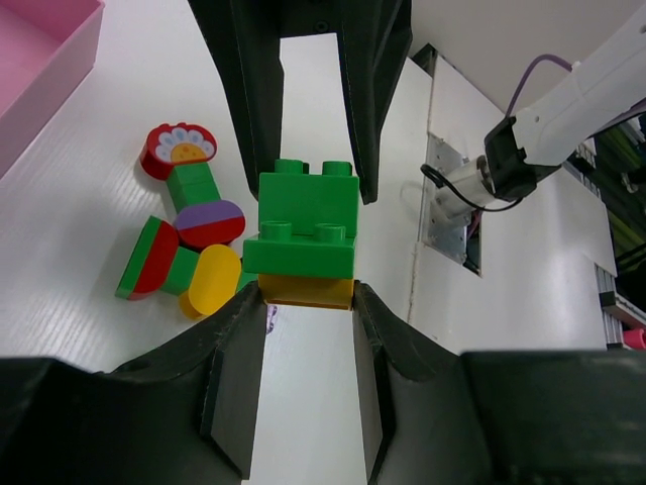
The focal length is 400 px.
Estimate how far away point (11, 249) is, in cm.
28.4
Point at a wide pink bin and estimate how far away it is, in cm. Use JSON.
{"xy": [47, 35], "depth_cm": 34.2}
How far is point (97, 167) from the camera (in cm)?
33.5
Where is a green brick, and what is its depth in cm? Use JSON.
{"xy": [304, 199], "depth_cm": 12.4}
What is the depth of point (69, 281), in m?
0.298
